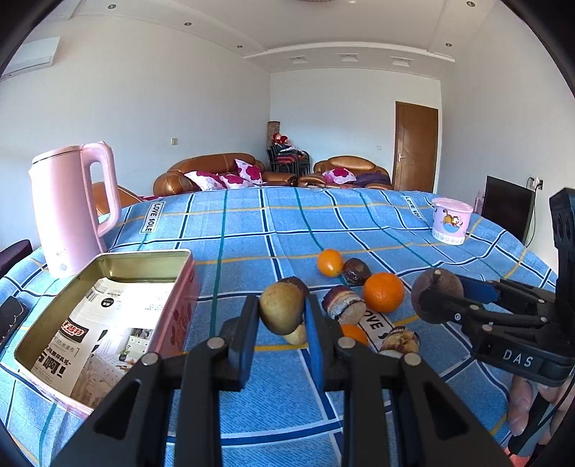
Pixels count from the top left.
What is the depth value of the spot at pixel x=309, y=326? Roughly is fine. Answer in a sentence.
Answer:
From the viewpoint of this photo, the spot at pixel x=309, y=326 is 4 inches away.
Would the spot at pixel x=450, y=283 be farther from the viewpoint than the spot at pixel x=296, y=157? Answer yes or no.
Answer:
No.
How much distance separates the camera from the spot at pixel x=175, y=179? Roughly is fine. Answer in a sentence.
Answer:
The spot at pixel x=175, y=179 has a depth from the camera of 85 inches.
